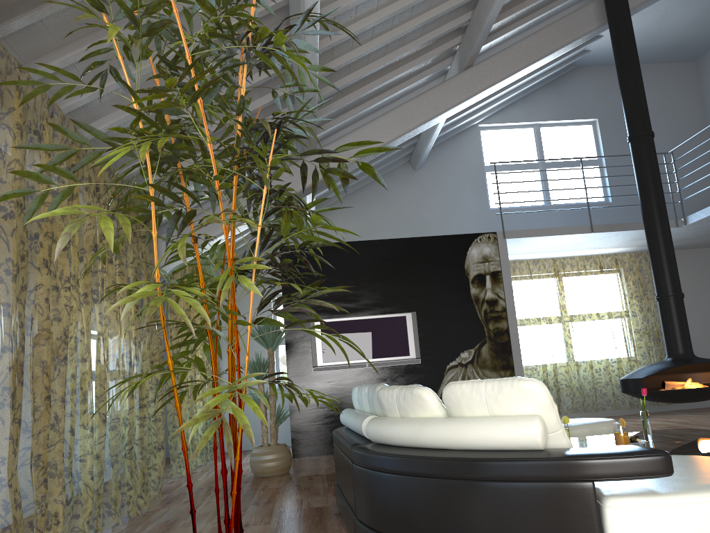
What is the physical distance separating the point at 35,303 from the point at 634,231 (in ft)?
29.8

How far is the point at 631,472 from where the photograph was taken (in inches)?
79.4

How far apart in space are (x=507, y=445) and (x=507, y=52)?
5.55m

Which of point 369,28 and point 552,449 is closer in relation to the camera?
point 552,449

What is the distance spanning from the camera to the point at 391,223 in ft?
31.9

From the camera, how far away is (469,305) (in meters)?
7.85

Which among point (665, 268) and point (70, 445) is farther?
point (70, 445)

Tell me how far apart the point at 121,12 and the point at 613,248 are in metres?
8.77

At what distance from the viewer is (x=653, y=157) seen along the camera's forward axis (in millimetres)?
6051

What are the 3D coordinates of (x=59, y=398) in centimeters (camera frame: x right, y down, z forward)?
(-481, 214, 1002)

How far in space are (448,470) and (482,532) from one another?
0.80 ft

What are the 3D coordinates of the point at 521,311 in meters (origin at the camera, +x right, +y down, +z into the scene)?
(3.79, 1.02, 14.04)

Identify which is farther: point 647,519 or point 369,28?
point 369,28

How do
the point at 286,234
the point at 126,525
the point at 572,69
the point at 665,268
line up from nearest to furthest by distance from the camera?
1. the point at 286,234
2. the point at 126,525
3. the point at 665,268
4. the point at 572,69

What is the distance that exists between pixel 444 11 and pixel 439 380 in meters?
4.26

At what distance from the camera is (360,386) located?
3952 mm

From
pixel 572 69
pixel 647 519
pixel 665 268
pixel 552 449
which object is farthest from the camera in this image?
pixel 572 69

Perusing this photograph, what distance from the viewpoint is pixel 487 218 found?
32.3ft

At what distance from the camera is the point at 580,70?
34.4 feet

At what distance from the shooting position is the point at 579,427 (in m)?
4.81

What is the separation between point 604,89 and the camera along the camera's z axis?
34.2 ft

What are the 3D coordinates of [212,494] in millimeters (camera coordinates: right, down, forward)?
(-1196, 1912, 5162)

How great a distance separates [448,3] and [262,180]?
427 centimetres
